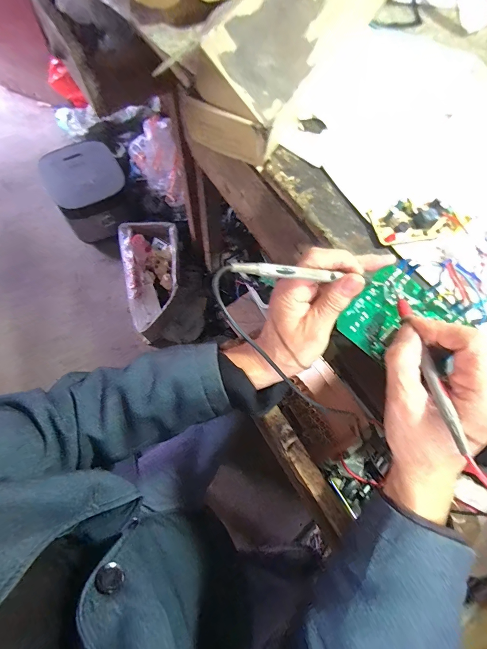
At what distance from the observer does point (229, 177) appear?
586 mm

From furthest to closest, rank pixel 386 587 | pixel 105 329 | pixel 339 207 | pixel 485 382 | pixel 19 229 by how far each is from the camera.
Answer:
pixel 19 229 > pixel 105 329 > pixel 339 207 > pixel 386 587 > pixel 485 382

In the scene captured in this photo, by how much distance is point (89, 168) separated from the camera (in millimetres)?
1242

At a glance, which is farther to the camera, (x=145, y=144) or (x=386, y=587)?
(x=145, y=144)

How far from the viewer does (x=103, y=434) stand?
343 mm

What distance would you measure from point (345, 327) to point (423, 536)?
0.173 meters

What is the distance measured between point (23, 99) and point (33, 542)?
188.9 centimetres

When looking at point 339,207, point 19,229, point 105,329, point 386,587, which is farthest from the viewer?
point 19,229

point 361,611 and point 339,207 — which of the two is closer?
point 361,611

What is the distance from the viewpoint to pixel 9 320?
1.158 m

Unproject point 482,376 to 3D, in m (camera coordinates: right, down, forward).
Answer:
(0.158, 0.035, 0.219)

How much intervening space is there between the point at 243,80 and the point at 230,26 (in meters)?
0.051

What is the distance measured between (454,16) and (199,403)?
0.675 metres

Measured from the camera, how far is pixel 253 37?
0.344 meters

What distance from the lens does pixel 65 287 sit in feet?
4.069

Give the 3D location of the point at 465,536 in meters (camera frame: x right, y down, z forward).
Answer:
(0.256, 0.245, 0.382)

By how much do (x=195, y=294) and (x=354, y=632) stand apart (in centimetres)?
99.5

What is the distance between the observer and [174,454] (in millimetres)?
572

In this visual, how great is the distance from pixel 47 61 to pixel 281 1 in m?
1.391

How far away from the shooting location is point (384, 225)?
0.354 m

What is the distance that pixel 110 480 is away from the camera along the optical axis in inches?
12.38

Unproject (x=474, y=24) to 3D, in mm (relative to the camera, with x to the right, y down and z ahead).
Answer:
(337, -437, 483)

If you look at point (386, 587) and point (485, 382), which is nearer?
point (485, 382)
